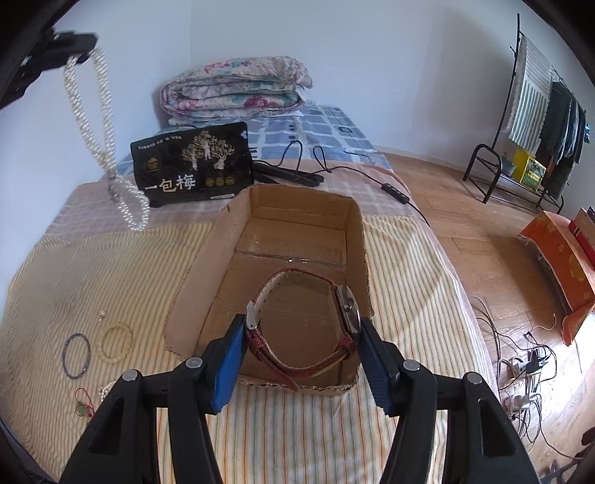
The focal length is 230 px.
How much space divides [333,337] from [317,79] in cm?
155.5

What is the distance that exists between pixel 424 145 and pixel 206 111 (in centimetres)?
158.1

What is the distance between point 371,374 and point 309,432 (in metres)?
0.147

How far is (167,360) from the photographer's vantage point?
0.204 metres

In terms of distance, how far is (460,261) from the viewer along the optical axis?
802mm

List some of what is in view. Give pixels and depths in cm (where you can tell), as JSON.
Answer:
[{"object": "pearl necklace", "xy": [97, 123]}, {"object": "watch", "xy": [309, 328], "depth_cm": 24.1}, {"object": "black bag", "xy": [193, 164], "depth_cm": 35.2}, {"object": "pale bead bracelet", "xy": [117, 343]}, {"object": "blue bangle", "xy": [76, 356]}, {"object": "bed", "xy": [305, 428], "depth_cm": 17.2}]

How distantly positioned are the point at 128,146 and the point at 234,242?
873 millimetres

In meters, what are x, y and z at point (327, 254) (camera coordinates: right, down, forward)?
(0.038, -0.007, 0.314)

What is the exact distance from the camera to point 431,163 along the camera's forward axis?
5.068 feet

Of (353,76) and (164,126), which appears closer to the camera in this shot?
(164,126)

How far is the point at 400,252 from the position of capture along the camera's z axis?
328 millimetres

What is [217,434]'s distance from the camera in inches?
6.29

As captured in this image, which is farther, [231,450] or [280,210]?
[280,210]

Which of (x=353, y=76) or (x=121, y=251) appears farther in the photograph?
(x=353, y=76)

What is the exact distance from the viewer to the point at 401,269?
306mm

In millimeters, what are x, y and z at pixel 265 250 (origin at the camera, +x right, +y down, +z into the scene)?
(-47, -13, 312)

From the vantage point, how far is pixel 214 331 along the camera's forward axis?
0.747 ft

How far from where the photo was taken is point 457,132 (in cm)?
131.2
